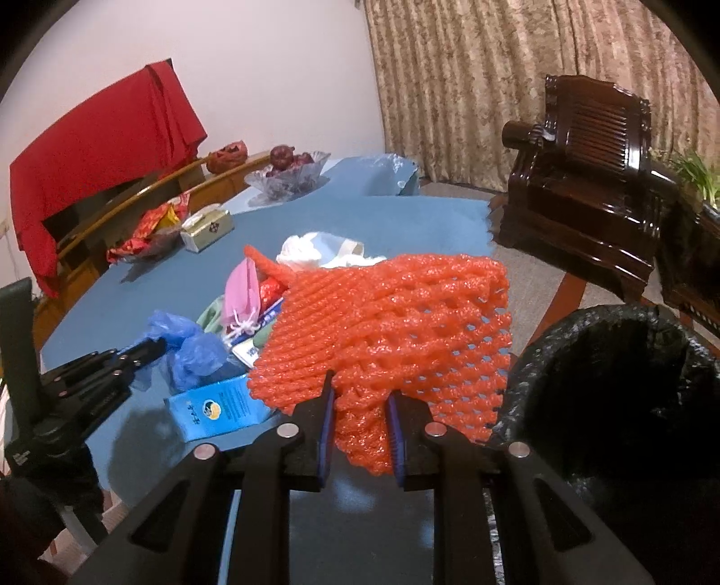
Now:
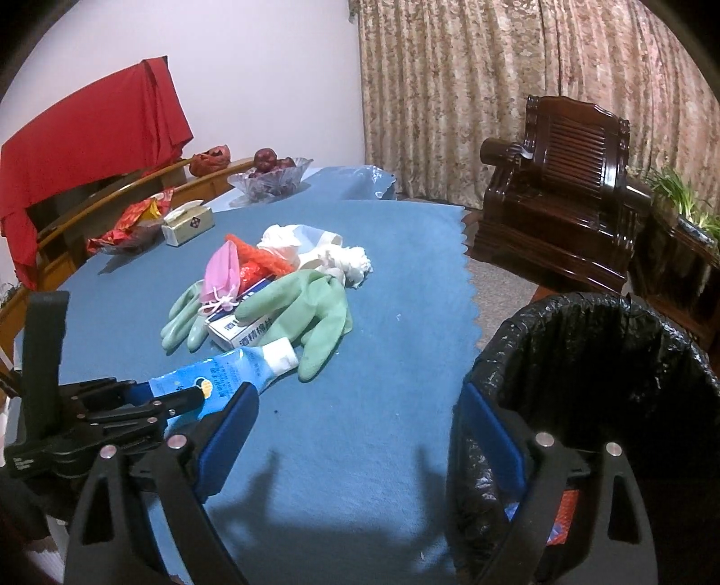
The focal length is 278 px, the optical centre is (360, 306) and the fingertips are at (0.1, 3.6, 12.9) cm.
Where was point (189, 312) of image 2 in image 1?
[211, 331]
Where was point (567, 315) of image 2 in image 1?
[594, 331]
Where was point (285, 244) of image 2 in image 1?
[305, 258]
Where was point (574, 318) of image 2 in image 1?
[601, 333]
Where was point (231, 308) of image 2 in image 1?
[253, 332]
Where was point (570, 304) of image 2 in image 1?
[598, 321]
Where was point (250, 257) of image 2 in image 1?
[269, 273]
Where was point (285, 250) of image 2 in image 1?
[305, 264]
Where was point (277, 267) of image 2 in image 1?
[297, 285]
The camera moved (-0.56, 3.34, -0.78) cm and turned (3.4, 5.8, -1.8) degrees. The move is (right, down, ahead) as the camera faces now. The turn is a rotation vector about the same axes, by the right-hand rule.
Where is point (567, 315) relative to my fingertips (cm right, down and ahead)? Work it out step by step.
Match in image 1: (594, 331)
Lens distortion: too large to triangulate
Depth by eye ≈ 21.4 cm
Right of the camera ≈ 20.1 cm
Down from the camera ≈ 0.8 cm
Offset = (right, down, depth) - fingertips = (20.1, 0.8, 21.4) - (0.1, 3.6, 12.9) = (20.0, -2.8, 8.5) cm
Would closing now pinch that exact spot? no
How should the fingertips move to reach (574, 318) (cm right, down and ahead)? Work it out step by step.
Match in image 1: (601, 333)
Lens distortion: too large to triangulate
Depth by eye ≈ 21.5 cm
Right of the camera ≈ 21.4 cm
Down from the camera ≈ 1.2 cm
Offset = (right, down, depth) - fingertips = (21.4, 1.2, 21.5) - (0.1, 3.6, 12.9) = (21.3, -2.4, 8.6) cm
Would closing now pinch that exact spot? no
